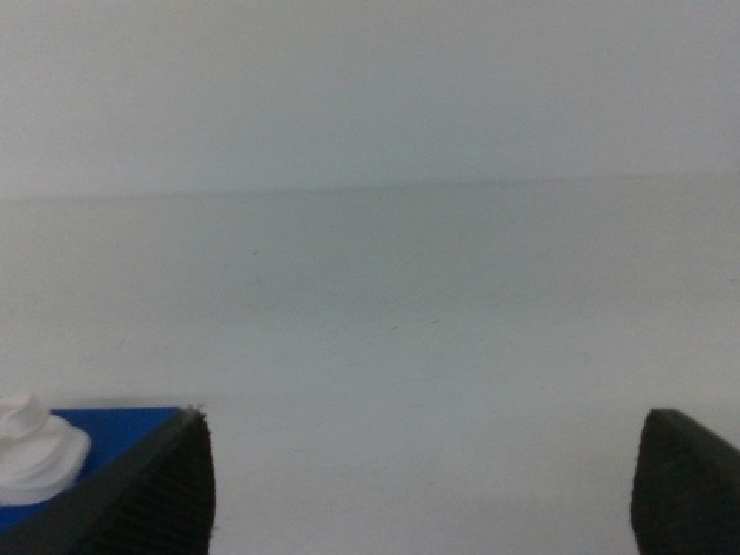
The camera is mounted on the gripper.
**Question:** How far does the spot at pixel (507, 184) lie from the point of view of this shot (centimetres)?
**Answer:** 60.1 cm

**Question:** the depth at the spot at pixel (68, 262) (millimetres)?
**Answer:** 572 mm

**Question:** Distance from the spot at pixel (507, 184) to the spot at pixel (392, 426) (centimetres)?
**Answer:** 29.6 cm

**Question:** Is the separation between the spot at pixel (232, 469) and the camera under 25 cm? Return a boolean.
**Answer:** false

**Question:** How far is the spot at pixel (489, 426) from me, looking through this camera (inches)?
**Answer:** 14.6 in

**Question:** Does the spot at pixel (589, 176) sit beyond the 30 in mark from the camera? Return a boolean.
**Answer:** false

